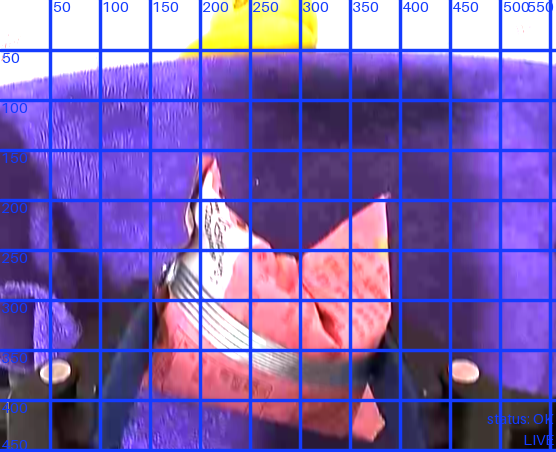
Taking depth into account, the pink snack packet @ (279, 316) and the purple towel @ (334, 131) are 10.5cm apart.
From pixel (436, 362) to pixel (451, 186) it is 12.6cm.
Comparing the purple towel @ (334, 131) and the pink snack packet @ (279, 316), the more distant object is the purple towel.
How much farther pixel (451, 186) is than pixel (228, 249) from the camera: 9.2cm.
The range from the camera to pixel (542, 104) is 20.0cm.
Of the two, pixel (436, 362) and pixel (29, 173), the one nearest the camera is pixel (436, 362).
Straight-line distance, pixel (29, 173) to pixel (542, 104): 25.6cm.
